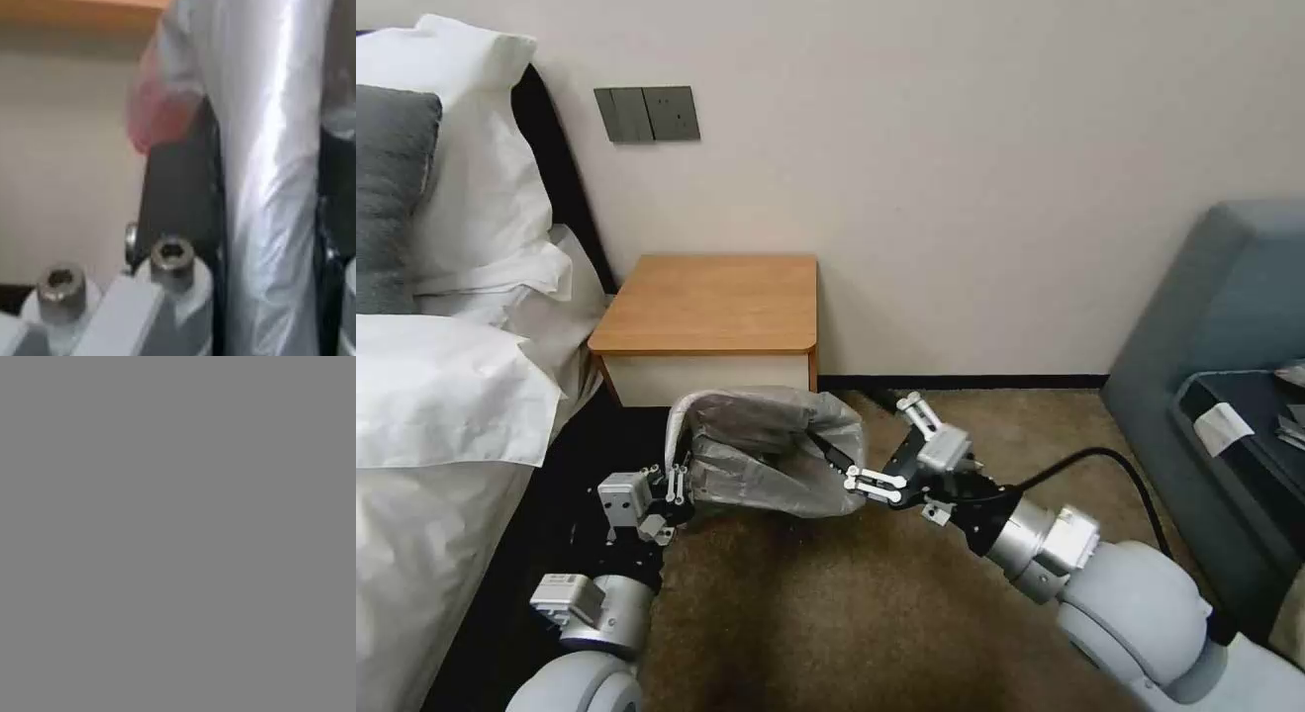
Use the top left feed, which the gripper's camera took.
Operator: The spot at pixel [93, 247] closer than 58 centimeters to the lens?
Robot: Yes
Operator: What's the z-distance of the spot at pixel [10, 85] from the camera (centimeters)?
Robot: 33.6
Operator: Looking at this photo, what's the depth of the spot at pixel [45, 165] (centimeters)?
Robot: 35.5
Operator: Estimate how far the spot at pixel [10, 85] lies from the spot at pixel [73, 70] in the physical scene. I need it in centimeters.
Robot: 3.9
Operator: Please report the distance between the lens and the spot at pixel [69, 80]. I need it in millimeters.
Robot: 336
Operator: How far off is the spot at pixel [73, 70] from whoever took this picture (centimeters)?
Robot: 33.4
